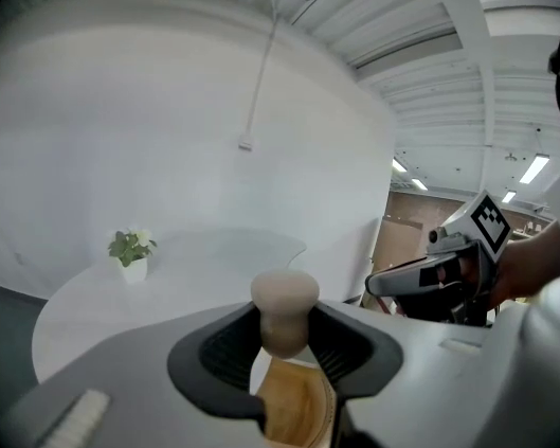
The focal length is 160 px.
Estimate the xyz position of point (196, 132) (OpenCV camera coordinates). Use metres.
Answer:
(-0.504, -0.546, 0.824)

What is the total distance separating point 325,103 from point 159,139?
1.33m

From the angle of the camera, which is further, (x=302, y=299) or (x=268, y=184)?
(x=268, y=184)

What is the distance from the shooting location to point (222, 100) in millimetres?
840

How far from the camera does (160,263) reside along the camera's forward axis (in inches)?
17.81

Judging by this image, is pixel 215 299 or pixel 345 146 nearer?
pixel 215 299

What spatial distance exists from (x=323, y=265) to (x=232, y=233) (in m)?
1.05

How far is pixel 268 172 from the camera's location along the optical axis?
1100 mm

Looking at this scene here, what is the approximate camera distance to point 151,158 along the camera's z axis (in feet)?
2.42

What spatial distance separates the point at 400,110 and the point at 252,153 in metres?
2.40

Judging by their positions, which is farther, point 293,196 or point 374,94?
point 374,94

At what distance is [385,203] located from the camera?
6.612 ft

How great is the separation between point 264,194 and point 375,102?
6.198 ft

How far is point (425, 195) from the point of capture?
16.842ft

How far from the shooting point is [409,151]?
112.56 inches

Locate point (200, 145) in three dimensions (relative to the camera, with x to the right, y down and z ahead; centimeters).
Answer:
(-48.1, -47.2, 85.4)

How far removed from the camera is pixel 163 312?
266 mm

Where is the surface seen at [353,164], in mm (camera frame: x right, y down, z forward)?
(755, -618, 1508)

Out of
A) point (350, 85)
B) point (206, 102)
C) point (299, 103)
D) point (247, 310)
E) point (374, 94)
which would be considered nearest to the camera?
point (247, 310)

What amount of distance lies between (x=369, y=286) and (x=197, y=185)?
100.4 cm

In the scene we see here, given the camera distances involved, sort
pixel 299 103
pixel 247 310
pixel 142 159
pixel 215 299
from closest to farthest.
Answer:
pixel 247 310 → pixel 215 299 → pixel 142 159 → pixel 299 103

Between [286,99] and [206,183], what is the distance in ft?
2.84

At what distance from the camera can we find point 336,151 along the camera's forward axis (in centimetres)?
136.0
